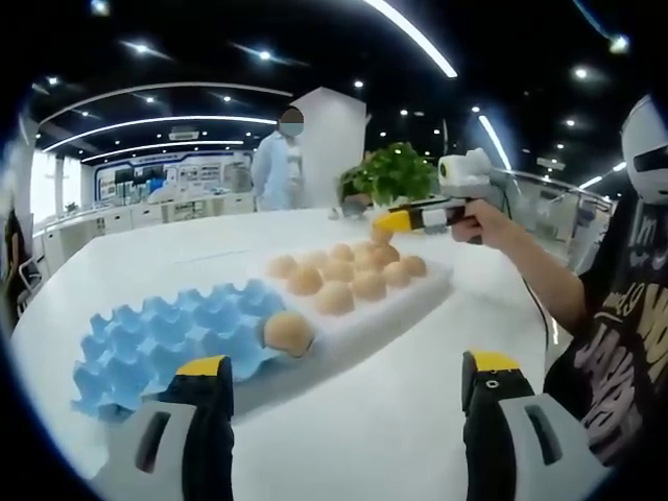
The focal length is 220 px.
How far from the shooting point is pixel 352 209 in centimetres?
101.7

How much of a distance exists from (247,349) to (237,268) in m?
0.250

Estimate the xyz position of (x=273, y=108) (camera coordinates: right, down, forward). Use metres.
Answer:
(-1.454, -3.100, 3.733)

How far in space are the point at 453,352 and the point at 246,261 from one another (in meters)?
0.385

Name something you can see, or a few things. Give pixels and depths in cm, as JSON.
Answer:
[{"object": "white tray", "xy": [402, 304], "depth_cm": 24.1}]

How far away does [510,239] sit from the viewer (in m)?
0.269

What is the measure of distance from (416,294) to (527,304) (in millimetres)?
226

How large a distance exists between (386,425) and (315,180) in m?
3.511

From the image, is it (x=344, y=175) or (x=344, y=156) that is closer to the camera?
(x=344, y=175)

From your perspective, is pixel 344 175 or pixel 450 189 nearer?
pixel 450 189

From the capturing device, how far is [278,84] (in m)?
2.970

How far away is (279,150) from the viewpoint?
1566mm

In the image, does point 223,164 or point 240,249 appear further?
point 223,164

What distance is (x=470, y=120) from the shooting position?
3.239 m

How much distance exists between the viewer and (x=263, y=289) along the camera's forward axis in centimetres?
24.5

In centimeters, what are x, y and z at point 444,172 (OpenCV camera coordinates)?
(15.9, -13.0, 30.5)

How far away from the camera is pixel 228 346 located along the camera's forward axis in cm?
15.0

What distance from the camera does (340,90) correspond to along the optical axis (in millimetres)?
3203
